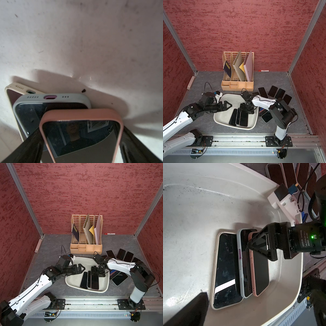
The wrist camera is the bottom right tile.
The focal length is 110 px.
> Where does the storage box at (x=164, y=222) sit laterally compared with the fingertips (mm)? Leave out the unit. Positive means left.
161
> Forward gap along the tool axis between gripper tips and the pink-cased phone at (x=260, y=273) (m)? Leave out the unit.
0.146
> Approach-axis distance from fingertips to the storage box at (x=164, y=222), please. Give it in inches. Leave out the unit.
4.3
